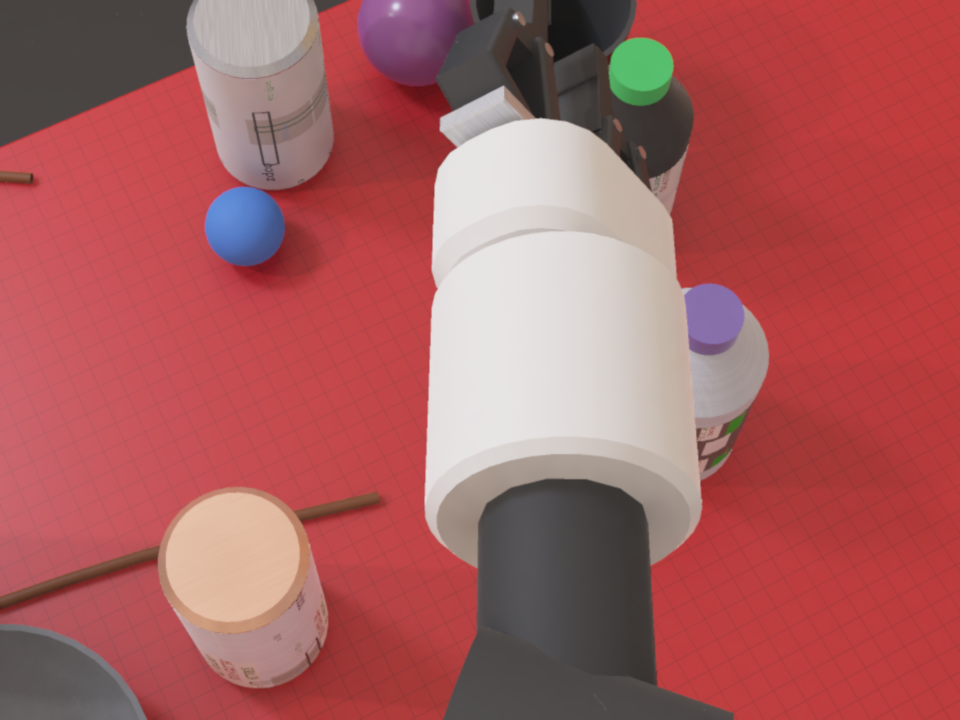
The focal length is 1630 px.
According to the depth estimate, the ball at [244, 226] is 34 in from the camera.
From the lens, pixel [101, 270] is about 35 in away.
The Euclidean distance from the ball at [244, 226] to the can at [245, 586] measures 9 in.
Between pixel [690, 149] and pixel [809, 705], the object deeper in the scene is pixel [690, 149].
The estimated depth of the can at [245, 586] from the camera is 28 in.
